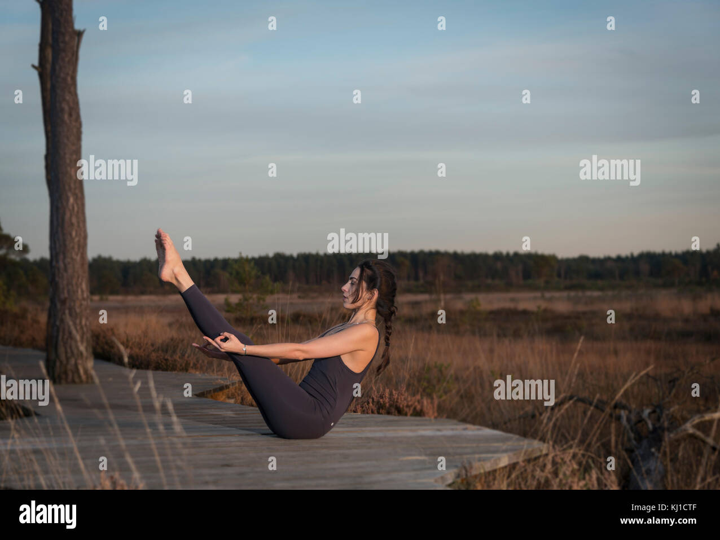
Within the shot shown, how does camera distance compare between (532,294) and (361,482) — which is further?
(532,294)

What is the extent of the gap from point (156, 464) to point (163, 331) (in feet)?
24.4

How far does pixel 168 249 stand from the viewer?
3.82 metres

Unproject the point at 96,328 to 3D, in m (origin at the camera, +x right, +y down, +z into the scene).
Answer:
(-4.45, 0.98, 11.09)

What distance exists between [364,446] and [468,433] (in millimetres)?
767

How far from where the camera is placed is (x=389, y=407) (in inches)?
213

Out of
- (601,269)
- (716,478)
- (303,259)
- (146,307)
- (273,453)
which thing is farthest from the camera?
(601,269)

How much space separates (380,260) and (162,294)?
42591mm

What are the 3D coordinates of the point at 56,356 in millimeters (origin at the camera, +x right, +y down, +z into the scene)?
(-3385, 968, 7328)

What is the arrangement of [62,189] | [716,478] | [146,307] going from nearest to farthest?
[716,478]
[62,189]
[146,307]

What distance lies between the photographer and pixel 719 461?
6.81 metres

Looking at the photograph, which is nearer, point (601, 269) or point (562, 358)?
point (562, 358)

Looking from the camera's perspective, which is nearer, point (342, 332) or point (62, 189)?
point (342, 332)

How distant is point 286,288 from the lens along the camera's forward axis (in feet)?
23.7

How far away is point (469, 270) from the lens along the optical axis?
65.0 m

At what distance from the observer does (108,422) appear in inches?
184

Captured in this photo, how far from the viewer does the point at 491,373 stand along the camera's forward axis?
880cm

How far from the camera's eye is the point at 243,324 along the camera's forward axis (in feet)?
46.1

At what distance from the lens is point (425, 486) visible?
2.98 meters

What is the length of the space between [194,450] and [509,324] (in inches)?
966

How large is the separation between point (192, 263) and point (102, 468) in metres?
16.5

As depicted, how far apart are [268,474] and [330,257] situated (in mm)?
21411
